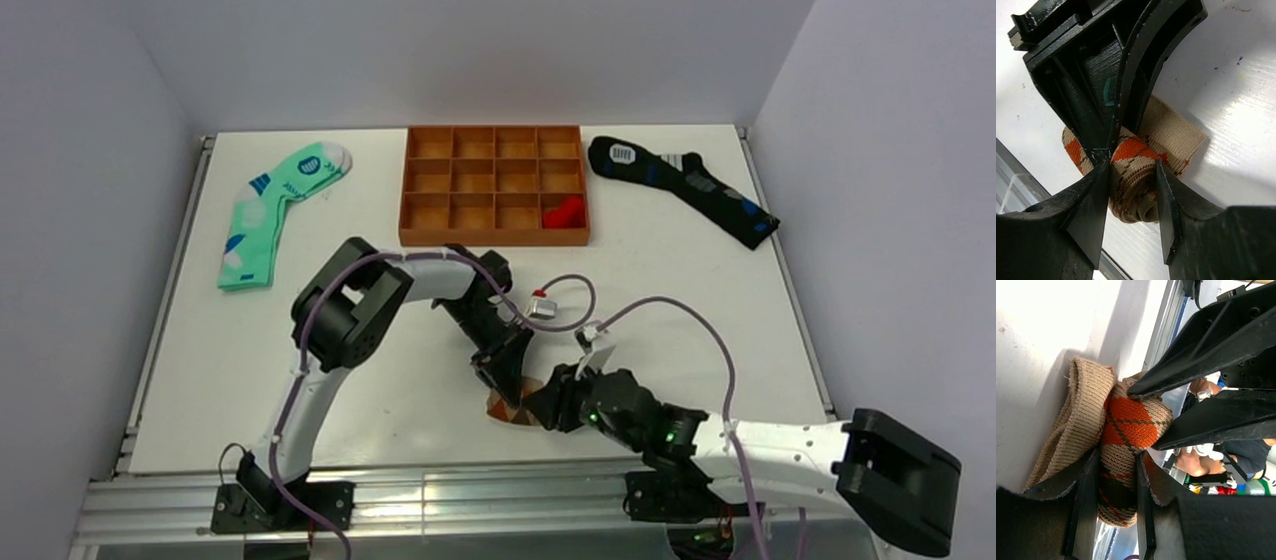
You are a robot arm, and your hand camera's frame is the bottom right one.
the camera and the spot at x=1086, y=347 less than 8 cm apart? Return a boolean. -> False
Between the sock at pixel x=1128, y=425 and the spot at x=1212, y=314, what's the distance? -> 9.1 cm
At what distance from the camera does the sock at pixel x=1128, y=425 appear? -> 12.1 cm
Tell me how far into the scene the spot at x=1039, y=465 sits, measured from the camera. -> 10.6 cm
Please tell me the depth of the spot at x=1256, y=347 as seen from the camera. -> 10.5 cm
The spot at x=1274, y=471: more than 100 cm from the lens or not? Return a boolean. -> True
